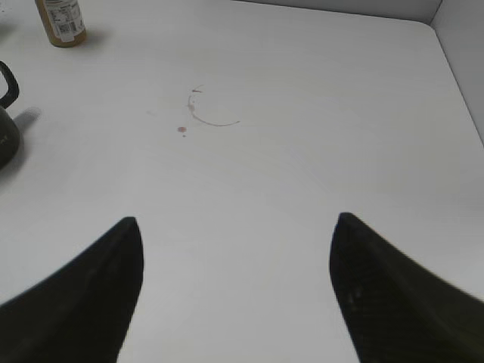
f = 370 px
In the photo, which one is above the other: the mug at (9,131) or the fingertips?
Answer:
the mug at (9,131)
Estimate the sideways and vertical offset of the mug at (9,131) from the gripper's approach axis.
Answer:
left 0.228 metres, then down 0.050 metres
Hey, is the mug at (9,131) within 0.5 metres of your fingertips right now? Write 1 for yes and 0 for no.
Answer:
1
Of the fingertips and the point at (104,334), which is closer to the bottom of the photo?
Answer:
the point at (104,334)
